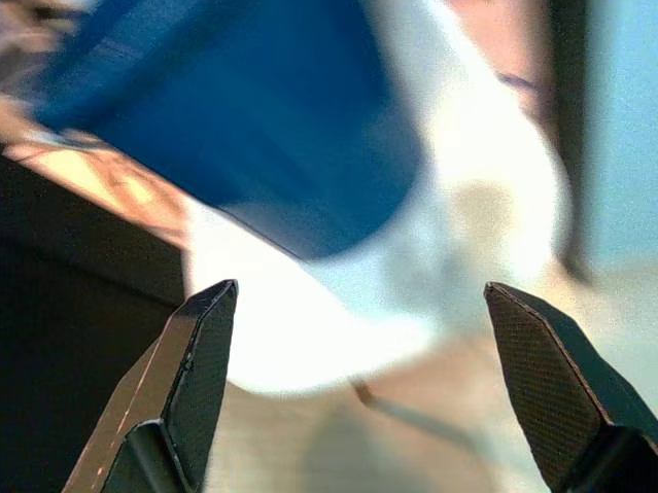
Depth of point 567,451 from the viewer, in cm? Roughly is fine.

8 cm.

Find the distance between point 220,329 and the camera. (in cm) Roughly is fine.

9 cm.

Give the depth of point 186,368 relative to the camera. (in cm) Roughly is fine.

7 cm.

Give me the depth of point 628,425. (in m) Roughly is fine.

0.06 m.

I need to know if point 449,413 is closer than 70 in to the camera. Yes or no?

Yes.

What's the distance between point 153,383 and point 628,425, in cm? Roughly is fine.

8 cm.

